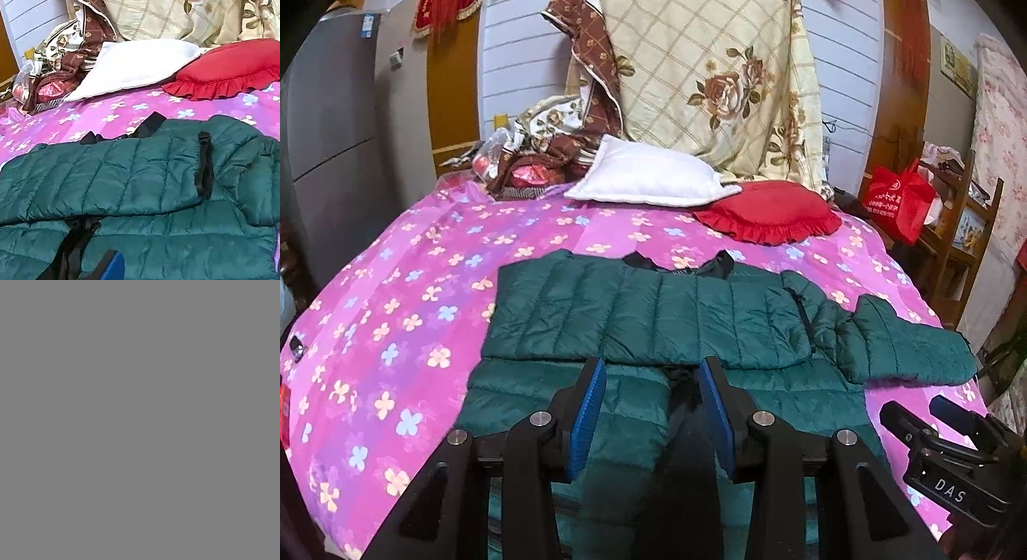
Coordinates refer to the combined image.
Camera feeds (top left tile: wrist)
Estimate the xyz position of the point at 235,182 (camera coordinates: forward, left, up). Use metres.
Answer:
(0.250, -0.104, -0.045)

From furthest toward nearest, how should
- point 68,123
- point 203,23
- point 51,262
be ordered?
point 203,23
point 68,123
point 51,262

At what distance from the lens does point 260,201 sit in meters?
0.21

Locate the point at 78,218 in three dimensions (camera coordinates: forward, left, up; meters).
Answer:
(0.290, 0.080, -0.094)

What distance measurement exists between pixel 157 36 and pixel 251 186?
889mm

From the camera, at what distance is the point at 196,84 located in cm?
56.6

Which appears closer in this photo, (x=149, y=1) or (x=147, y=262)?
(x=147, y=262)

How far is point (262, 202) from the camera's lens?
0.669 feet

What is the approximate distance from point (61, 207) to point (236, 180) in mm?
215

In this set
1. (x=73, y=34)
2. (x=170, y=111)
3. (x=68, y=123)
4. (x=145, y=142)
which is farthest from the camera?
(x=73, y=34)

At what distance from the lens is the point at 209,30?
2.918 feet

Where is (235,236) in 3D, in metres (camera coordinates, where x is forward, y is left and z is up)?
(0.206, -0.090, -0.091)

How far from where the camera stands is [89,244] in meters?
0.25

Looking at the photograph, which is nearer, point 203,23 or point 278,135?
point 278,135

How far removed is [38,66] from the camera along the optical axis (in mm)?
990

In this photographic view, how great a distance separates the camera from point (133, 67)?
0.71 metres

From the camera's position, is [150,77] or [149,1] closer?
[150,77]

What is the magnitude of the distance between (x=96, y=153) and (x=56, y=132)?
32.9 cm

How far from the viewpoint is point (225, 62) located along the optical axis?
1.826 ft

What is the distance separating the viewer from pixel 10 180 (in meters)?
0.40

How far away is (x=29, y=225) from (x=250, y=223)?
295 millimetres

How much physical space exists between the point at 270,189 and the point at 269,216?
0.03m

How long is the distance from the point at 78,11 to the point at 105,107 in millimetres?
566
